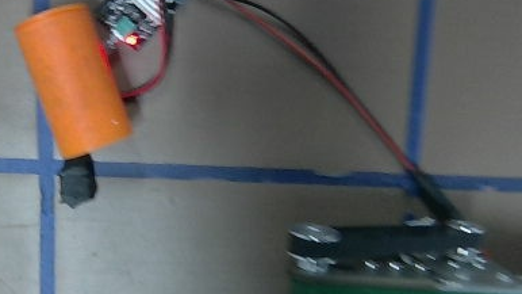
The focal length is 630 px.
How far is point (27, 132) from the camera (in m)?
0.409
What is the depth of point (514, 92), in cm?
40.8
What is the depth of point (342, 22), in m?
0.396
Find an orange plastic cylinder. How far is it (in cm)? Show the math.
Location: (60, 45)
Endpoints: (48, 11), (99, 148)
Size in the image = sqrt((99 - 48)^2 + (148 - 11)^2) = 146 px
True size ≈ 8.2 cm
Distance from the camera = focal length * true size / size in the image = 630 * 8.2 / 146 = 35.4 cm
